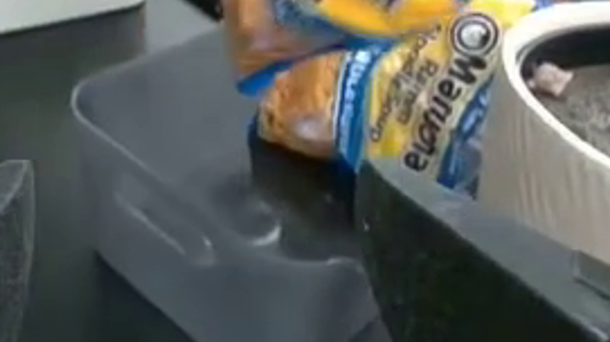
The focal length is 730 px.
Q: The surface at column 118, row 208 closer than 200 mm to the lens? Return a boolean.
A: false
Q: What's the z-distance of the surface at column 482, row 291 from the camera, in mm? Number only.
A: 83
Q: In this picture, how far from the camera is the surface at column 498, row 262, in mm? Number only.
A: 81
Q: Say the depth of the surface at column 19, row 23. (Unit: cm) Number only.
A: 47.3
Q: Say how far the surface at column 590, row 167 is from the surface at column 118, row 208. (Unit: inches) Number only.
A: 6.9
